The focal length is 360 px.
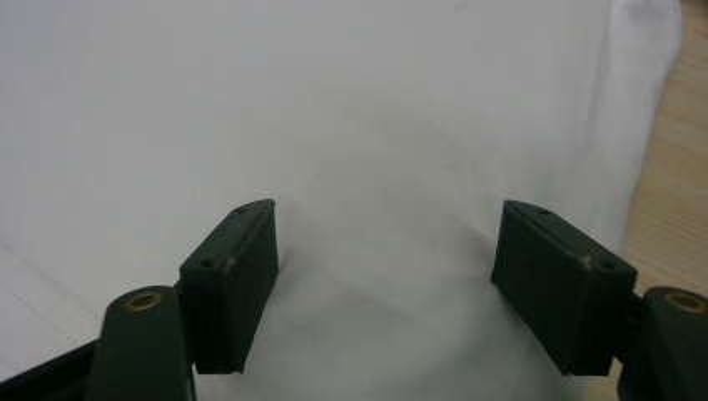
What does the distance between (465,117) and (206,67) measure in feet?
0.342

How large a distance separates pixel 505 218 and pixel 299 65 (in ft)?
0.333

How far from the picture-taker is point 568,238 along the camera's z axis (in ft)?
0.240

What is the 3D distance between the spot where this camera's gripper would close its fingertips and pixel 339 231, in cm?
1.4

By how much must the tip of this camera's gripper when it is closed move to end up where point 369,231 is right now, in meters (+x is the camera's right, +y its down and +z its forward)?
(-0.004, 0.004, 0.005)

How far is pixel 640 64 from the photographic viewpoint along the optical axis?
14.2 centimetres

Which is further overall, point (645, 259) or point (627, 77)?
point (627, 77)

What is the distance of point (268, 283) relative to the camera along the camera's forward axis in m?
0.092

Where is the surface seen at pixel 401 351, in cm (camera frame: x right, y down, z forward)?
(1.4, 4.2, 10.2)

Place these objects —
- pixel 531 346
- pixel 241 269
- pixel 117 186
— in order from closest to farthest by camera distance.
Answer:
pixel 241 269 → pixel 531 346 → pixel 117 186

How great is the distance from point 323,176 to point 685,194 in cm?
12.3

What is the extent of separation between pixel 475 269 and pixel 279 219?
0.064 meters

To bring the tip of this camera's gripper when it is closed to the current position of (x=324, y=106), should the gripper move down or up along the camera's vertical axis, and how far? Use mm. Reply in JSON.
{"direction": "up", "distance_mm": 42}

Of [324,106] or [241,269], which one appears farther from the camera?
[324,106]

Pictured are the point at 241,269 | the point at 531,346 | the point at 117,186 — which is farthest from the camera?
the point at 117,186

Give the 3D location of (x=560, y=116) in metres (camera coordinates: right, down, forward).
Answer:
(0.074, -0.030, 0.129)

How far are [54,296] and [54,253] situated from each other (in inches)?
0.56

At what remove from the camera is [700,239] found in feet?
0.377

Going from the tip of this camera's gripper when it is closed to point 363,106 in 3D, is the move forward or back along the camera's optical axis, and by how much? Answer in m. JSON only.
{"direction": "forward", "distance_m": 0.026}

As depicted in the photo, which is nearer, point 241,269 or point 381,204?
point 241,269

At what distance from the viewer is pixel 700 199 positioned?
121 millimetres

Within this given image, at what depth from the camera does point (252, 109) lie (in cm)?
13.8

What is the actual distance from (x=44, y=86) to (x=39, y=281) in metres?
0.082

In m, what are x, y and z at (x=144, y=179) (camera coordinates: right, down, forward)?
(-0.072, -0.007, 0.125)

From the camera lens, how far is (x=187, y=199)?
0.122 meters

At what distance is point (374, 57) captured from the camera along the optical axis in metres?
0.148

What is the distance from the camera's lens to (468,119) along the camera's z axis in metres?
0.134
